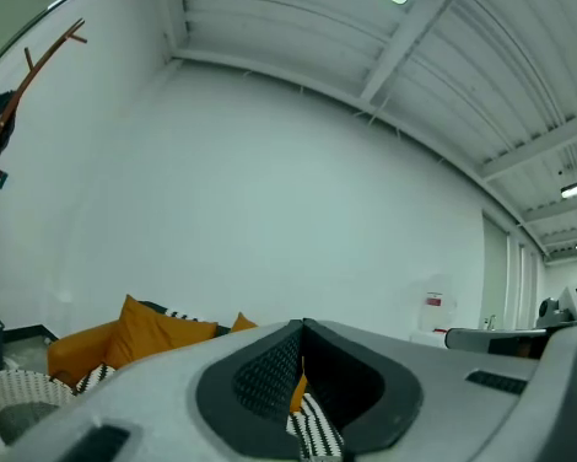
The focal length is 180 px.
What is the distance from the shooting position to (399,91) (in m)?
1.359

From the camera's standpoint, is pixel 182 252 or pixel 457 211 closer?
pixel 182 252

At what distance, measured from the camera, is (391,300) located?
1.301m

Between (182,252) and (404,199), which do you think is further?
(404,199)

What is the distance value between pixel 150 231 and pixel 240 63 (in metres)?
1.656

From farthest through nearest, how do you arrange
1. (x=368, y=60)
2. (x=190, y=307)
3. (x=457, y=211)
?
1. (x=457, y=211)
2. (x=368, y=60)
3. (x=190, y=307)

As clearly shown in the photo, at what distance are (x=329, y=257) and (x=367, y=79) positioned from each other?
1.618 m

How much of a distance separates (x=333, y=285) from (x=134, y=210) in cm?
148.0

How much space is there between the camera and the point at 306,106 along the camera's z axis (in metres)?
1.542

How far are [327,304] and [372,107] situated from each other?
1784 millimetres

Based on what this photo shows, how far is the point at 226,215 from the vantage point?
47.47 inches

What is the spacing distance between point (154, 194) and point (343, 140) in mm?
1590

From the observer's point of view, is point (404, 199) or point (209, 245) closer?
point (209, 245)

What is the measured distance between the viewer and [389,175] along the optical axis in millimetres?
1558

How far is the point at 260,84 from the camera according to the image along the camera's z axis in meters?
1.503

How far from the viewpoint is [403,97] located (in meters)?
1.402

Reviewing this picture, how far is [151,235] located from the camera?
42.42 inches

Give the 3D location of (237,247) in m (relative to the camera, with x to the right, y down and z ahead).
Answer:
(-0.329, 0.108, 1.177)

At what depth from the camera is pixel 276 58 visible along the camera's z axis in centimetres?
137.2

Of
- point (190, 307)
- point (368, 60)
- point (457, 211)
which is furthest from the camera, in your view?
point (457, 211)

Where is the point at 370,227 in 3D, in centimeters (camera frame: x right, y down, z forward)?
(64.7, -2.3, 139.6)

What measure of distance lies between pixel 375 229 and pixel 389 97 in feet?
4.406

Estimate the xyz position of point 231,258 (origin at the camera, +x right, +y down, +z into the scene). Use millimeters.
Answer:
(-364, 177, 1156)
